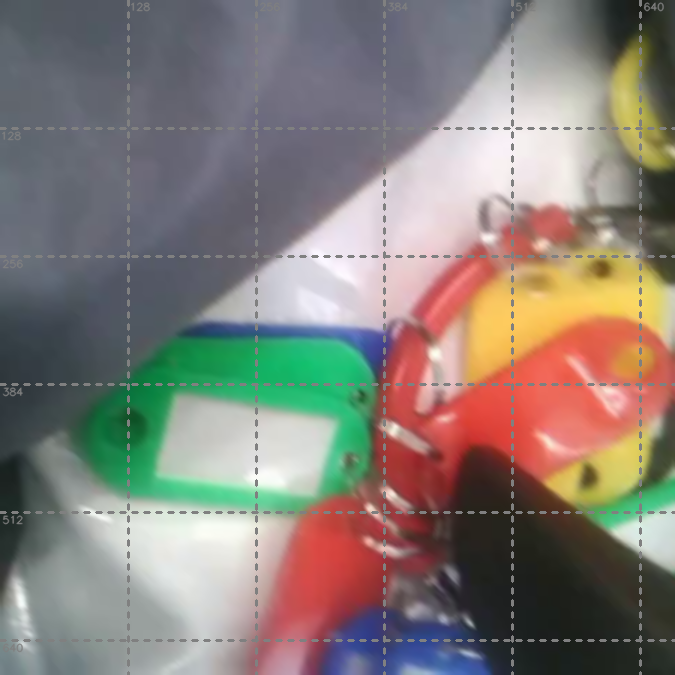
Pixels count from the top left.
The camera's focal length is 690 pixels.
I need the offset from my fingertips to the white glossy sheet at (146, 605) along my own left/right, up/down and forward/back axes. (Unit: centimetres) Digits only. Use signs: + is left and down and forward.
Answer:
[1.4, 0.4, -2.2]
